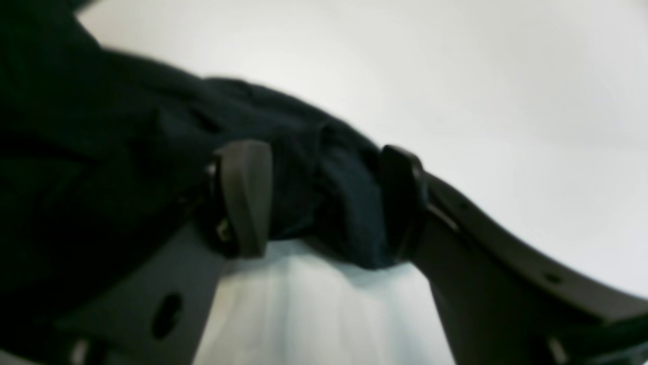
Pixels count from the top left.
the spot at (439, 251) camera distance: 77 mm
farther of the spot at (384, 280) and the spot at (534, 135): the spot at (534, 135)
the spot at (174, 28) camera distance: 195 mm
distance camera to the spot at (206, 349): 143 mm
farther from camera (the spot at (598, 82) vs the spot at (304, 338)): the spot at (598, 82)
